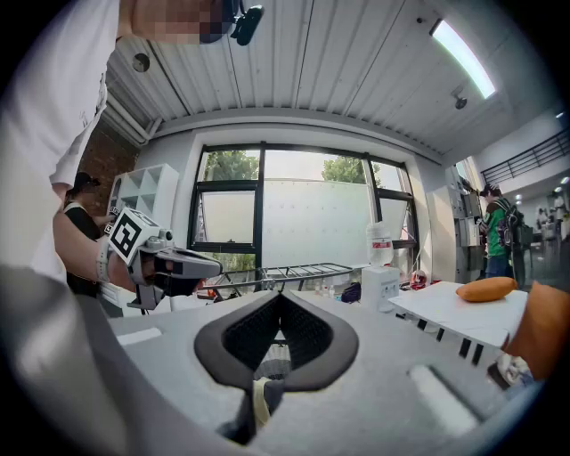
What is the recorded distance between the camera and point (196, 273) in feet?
0.59

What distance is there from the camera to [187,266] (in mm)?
174

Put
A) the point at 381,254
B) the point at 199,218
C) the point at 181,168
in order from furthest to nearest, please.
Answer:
1. the point at 199,218
2. the point at 181,168
3. the point at 381,254

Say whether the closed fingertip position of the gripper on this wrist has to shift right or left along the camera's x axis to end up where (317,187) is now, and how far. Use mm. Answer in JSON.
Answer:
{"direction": "right", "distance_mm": 498}

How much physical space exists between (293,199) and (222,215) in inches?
39.69

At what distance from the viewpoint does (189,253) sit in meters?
0.22

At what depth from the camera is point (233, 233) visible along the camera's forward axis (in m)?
1.78

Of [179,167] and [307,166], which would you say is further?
[307,166]

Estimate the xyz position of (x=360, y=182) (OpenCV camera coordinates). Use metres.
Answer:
(1.231, -0.674, 1.916)

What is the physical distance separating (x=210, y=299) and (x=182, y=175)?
1.56 m

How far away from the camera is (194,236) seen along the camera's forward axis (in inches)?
61.61

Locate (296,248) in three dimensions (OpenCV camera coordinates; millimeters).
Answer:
(170, 299, 1686)

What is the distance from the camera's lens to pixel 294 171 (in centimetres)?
184.5

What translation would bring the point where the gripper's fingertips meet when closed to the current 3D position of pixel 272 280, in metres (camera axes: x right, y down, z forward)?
(-0.053, 0.288, 0.682)

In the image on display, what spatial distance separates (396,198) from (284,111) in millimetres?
2215

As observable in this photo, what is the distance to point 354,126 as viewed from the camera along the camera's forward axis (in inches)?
60.04

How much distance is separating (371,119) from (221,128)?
219.7cm

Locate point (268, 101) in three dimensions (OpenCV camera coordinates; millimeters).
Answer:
(-185, -1620, 1395)

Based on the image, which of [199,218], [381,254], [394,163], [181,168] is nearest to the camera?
[381,254]

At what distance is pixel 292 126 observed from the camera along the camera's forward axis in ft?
5.14

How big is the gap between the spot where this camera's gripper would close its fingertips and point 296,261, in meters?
1.62

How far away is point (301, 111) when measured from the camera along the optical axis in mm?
1485

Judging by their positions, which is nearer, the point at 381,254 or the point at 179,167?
the point at 381,254

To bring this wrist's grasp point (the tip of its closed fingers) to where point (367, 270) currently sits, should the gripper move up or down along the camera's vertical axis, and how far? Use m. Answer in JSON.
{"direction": "down", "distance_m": 0.425}

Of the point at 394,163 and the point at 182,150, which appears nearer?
the point at 182,150

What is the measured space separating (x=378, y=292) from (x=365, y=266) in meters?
0.73

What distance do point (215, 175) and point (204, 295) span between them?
1.65m
